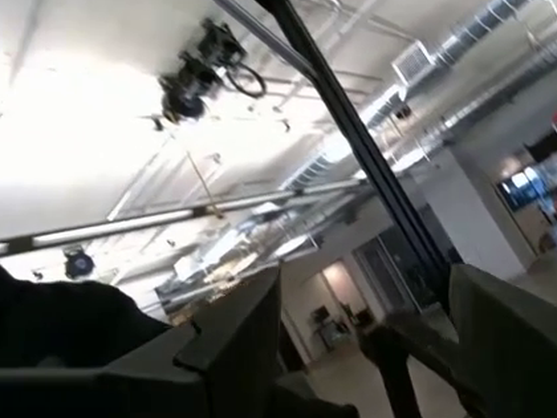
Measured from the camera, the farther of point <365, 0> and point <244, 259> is point <244, 259>.
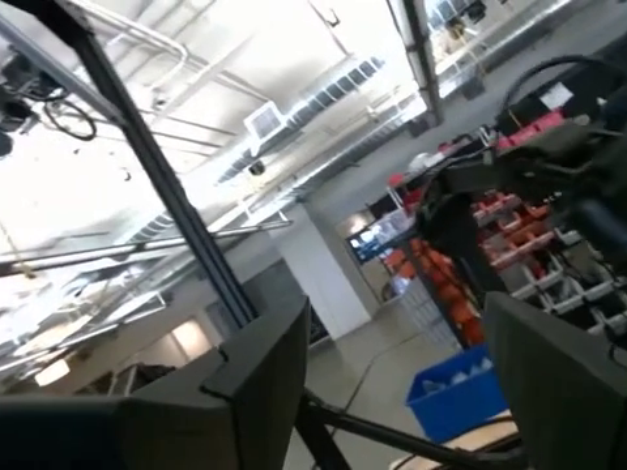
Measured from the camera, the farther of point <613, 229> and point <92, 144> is point <92, 144>.
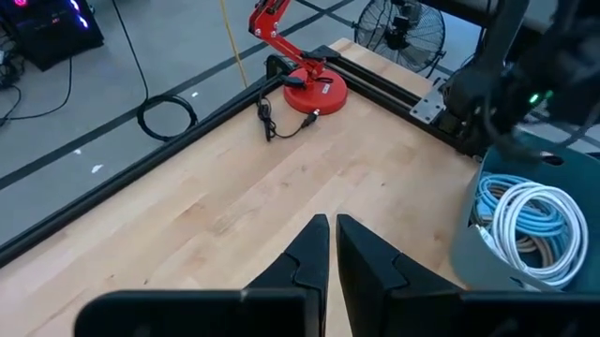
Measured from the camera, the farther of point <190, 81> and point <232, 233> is point <190, 81>.
